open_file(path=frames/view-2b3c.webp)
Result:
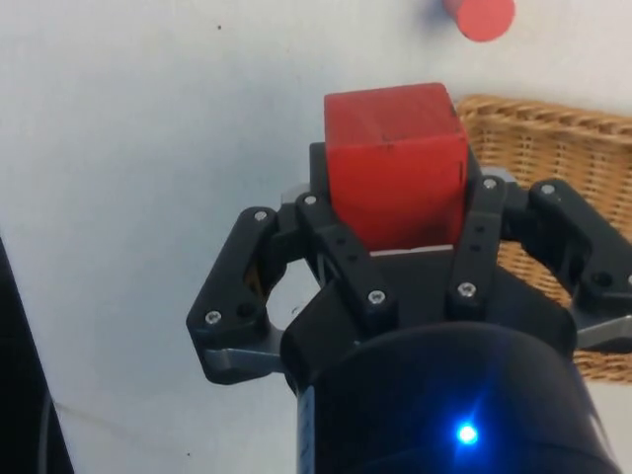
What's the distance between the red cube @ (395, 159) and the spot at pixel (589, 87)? Approximately 0.258 metres.
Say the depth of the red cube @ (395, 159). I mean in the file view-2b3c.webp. Approximately 0.179 metres.
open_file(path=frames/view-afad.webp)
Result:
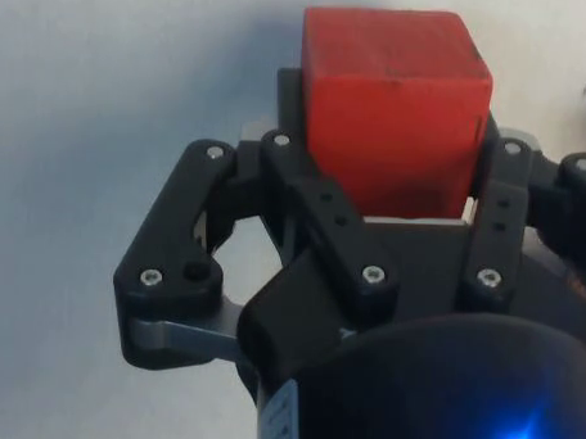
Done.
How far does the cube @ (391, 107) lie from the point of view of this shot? Approximately 0.181 metres.
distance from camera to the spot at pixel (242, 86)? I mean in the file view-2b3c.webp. Approximately 0.384 metres.
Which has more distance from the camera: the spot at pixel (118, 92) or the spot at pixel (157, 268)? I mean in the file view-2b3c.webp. The spot at pixel (157, 268).
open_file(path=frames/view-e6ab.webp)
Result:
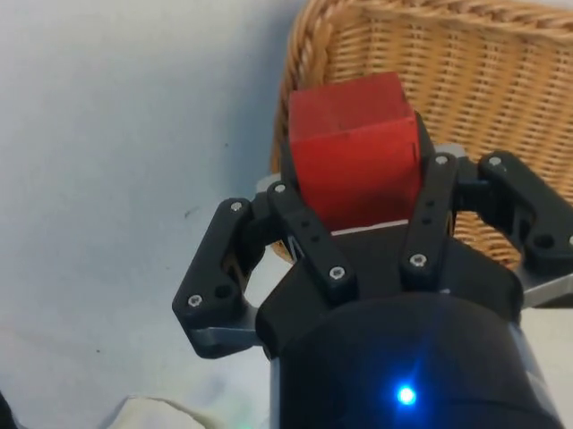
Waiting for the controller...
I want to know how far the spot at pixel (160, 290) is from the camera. Approximately 0.489 metres.
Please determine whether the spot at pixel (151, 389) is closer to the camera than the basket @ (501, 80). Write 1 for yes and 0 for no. 0
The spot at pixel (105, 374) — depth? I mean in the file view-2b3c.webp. Approximately 0.529 metres.
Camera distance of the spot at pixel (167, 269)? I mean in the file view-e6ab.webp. Approximately 0.470 metres.
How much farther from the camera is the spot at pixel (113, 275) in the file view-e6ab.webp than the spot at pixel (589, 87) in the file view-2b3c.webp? 0.095 metres.
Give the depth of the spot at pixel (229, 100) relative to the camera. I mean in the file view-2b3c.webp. Approximately 0.390 metres.
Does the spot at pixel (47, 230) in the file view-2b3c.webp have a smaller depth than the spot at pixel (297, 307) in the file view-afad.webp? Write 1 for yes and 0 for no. 0
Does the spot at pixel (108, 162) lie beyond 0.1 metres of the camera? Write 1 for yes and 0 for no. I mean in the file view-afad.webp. 1
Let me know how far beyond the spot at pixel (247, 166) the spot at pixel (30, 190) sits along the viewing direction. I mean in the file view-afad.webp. Approximately 0.117 metres.
